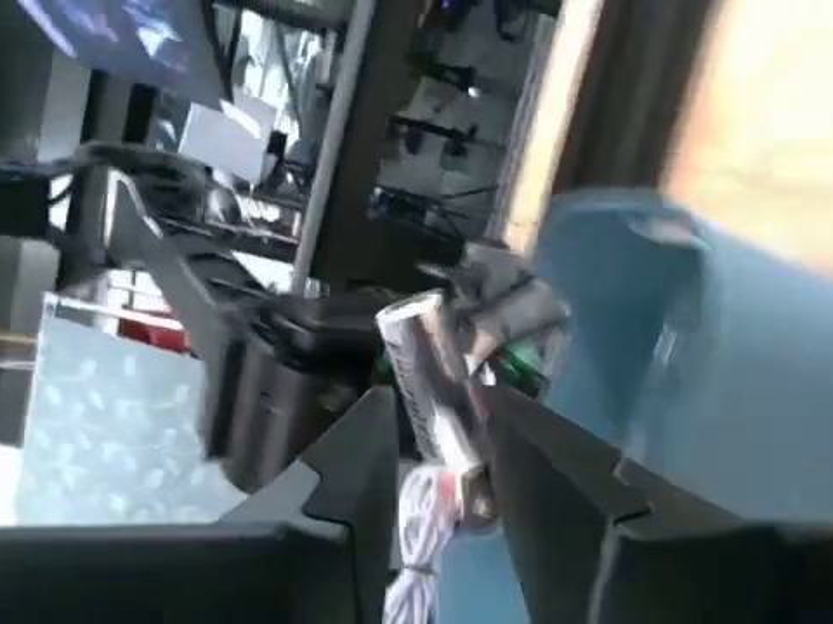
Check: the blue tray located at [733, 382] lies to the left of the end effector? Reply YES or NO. NO
